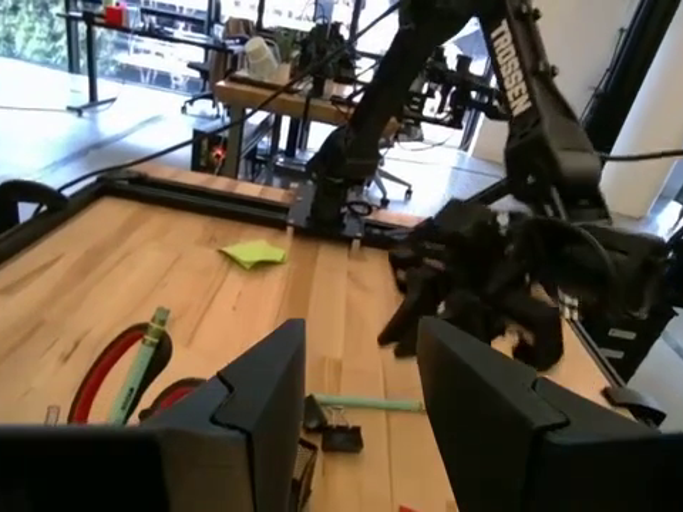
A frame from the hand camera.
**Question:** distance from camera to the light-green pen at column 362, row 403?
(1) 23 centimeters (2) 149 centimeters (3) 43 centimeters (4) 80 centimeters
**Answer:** (3)

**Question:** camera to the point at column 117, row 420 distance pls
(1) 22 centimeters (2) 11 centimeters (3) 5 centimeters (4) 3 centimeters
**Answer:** (1)

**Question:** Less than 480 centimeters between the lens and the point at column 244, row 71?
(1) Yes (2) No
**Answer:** (1)

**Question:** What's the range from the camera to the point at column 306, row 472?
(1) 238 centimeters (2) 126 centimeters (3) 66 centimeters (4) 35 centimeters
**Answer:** (4)

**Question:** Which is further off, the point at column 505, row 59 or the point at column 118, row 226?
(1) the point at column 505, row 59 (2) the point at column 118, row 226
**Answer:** (2)

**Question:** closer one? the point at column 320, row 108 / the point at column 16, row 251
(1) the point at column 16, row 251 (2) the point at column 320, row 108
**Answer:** (1)

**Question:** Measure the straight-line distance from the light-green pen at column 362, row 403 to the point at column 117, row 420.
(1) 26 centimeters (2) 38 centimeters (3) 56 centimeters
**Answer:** (1)

